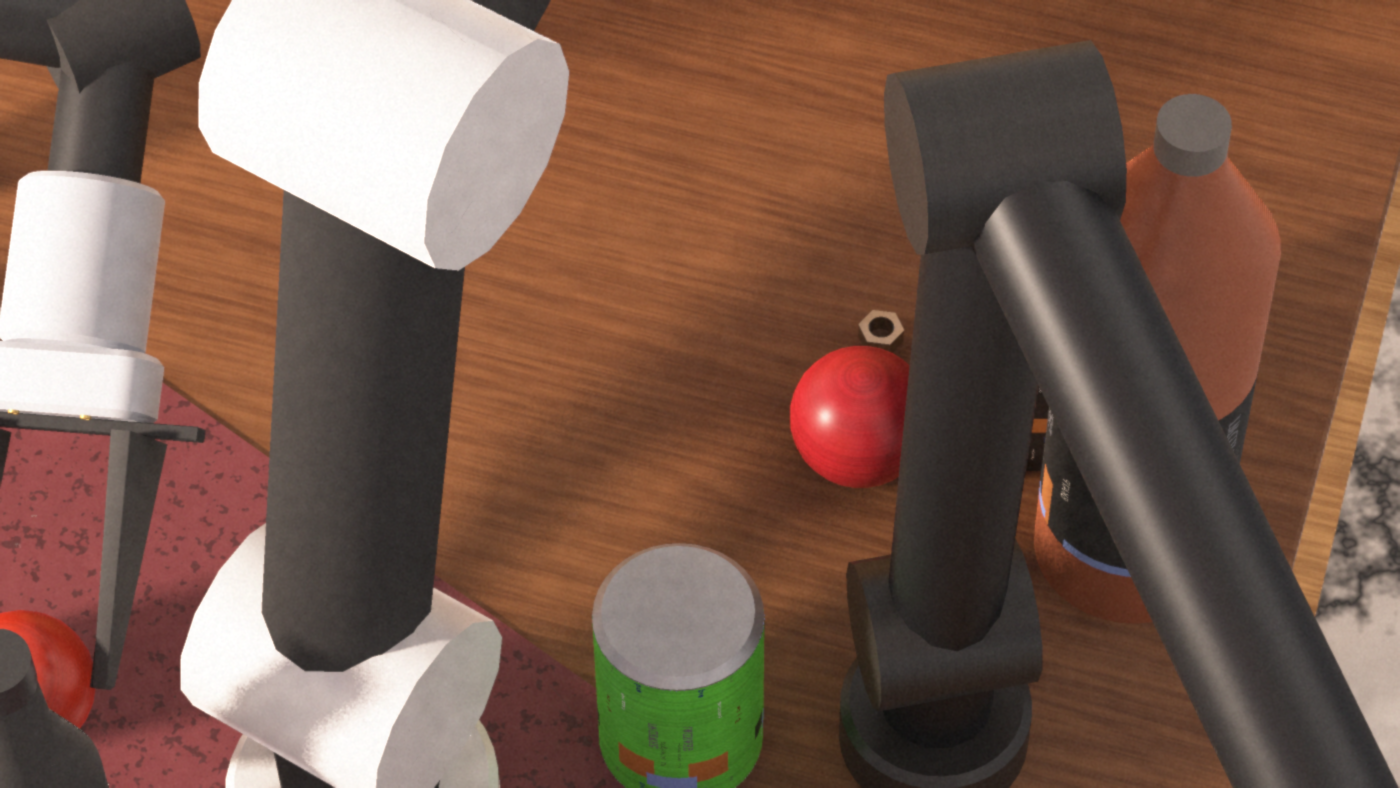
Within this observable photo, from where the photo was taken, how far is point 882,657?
62.09 inches

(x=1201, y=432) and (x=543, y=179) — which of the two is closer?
(x=1201, y=432)

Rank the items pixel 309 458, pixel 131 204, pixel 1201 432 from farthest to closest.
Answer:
pixel 131 204 > pixel 309 458 > pixel 1201 432

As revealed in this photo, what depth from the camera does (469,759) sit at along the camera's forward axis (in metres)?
1.647

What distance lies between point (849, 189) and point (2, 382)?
0.468m

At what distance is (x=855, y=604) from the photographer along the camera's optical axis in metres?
1.614

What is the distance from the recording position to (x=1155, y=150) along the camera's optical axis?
150.9 centimetres

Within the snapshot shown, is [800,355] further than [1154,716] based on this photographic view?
Yes

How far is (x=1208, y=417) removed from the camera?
1.277 metres

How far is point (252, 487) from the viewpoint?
1.774m

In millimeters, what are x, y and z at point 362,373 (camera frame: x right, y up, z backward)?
(-126, 8, -1398)

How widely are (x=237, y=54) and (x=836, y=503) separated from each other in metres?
0.530

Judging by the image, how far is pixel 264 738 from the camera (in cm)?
154.3

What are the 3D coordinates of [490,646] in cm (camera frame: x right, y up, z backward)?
(-8.7, -10.5, -156.0)

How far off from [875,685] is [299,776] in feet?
0.813

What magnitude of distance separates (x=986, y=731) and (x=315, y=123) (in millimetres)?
496

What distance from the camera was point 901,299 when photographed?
1.838 meters
